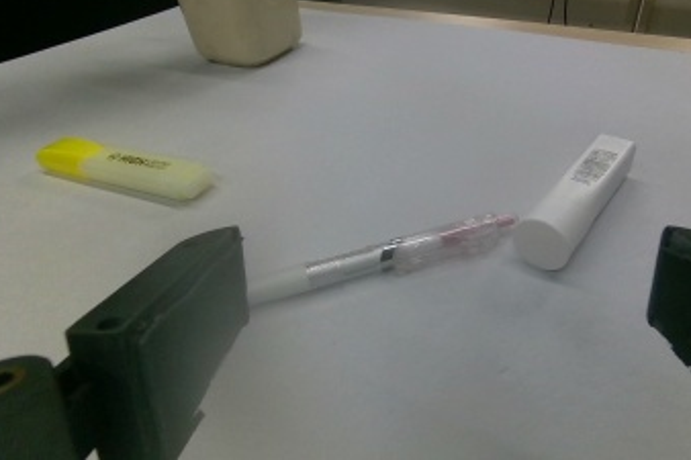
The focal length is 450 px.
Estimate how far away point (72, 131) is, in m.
0.316
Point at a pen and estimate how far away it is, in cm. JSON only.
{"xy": [465, 238], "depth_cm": 19.6}
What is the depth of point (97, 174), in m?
0.253
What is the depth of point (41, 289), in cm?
19.7
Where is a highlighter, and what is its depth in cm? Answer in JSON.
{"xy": [164, 176], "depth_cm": 23.8}
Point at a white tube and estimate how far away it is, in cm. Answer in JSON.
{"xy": [548, 234], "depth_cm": 17.5}
